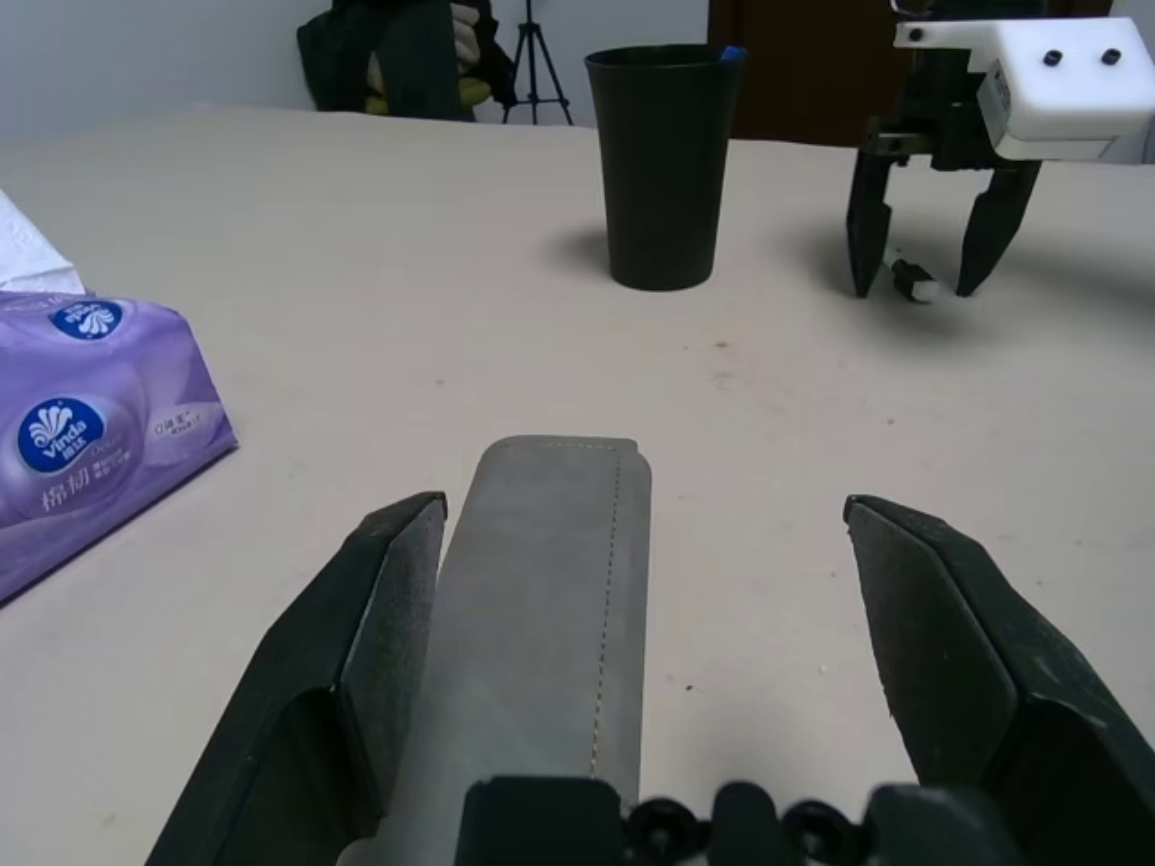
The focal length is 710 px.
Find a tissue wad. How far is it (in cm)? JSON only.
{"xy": [114, 415], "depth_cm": 23.4}
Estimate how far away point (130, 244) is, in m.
0.508
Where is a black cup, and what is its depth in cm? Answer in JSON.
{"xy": [663, 98], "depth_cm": 32.7}
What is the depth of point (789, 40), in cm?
189.8
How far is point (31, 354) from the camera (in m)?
0.218
